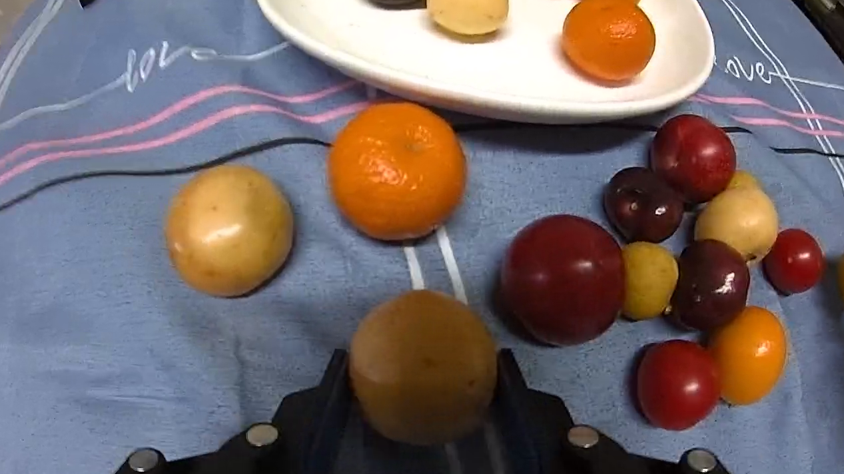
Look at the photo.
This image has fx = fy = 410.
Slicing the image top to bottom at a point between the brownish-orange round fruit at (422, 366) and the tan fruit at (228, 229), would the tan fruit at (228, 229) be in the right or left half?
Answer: left
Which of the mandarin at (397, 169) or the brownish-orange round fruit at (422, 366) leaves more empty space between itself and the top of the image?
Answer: the brownish-orange round fruit
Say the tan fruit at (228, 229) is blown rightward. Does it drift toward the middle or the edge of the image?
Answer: the middle
